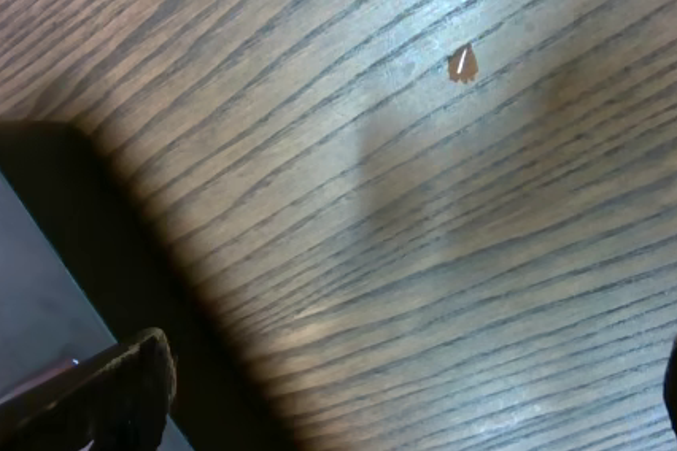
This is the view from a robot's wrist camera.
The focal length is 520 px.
Question: In this wrist-cam shot, is the small crumb right of the fingers? Write 1 for yes and 0 for no.
Answer: 1

Question: How much farther forward along the gripper's axis is the small crumb than the fingertips?
Answer: 8.5 cm

Question: In the gripper's own frame, what's the up/down move from the current aim to the small crumb?
Answer: 3.6 cm up

